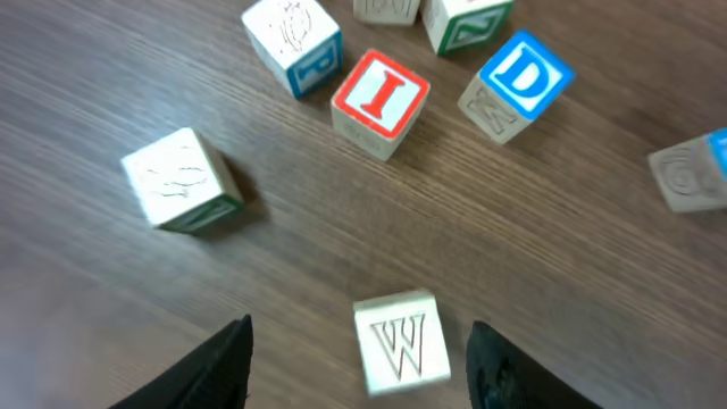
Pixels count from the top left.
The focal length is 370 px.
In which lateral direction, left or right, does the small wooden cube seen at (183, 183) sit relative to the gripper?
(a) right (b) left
b

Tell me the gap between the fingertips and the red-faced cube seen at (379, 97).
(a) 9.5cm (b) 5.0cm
a

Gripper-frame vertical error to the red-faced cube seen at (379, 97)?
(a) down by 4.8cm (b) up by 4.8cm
b

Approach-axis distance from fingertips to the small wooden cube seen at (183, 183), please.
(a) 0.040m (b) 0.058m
b

